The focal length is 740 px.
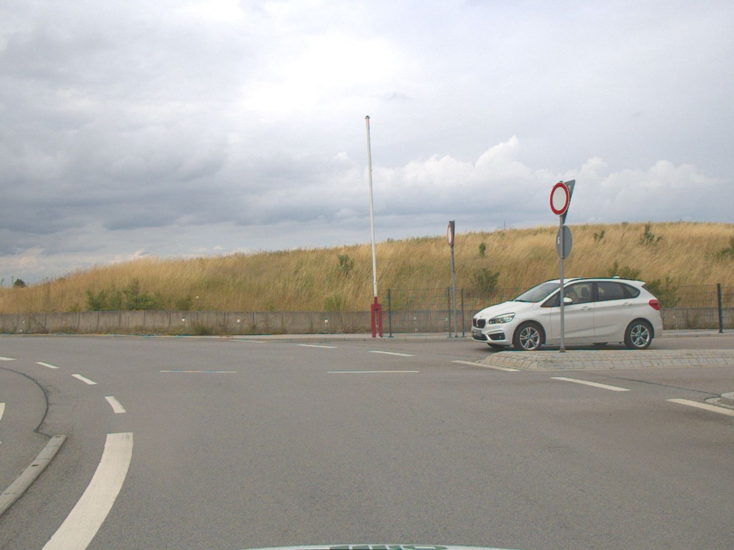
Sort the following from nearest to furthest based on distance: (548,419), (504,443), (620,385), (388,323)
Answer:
1. (504,443)
2. (548,419)
3. (620,385)
4. (388,323)

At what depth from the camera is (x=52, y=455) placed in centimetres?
656

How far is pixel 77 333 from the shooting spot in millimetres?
26963

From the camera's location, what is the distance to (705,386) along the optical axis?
1079cm

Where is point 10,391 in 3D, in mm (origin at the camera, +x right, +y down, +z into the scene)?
(-5419, 1683, 11153)

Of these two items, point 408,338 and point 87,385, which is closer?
point 87,385

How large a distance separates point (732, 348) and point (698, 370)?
5158 millimetres

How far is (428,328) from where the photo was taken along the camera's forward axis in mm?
24856

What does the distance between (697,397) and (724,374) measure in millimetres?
3157

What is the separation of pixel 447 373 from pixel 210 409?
486cm

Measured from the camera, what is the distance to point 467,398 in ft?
32.0

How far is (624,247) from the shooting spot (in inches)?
1500

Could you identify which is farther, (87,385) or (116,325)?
(116,325)

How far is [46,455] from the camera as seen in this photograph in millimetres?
6576

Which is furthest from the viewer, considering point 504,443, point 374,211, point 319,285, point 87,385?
point 319,285

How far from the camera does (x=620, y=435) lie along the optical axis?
732 centimetres

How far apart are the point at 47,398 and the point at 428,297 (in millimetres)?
20812

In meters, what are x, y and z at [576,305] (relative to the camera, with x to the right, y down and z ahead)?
(4.58, 0.65, 16.29)

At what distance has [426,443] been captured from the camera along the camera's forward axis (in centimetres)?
709

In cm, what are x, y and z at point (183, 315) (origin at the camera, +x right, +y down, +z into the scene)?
(-641, 135, 2577)

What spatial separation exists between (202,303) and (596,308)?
58.2 feet

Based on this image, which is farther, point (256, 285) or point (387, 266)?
point (387, 266)

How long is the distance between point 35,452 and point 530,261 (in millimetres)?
31659
